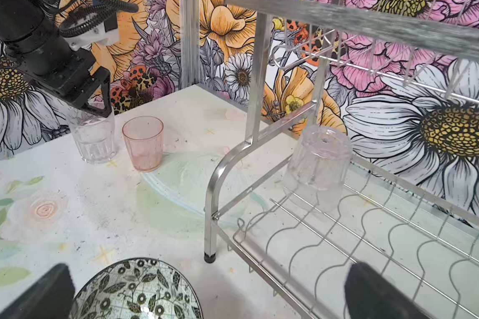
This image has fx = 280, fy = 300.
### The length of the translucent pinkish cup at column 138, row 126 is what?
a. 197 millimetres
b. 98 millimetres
b

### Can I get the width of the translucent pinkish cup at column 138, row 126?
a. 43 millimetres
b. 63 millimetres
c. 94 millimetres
b

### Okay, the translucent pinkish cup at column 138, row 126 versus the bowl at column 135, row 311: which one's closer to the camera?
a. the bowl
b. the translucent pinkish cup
a

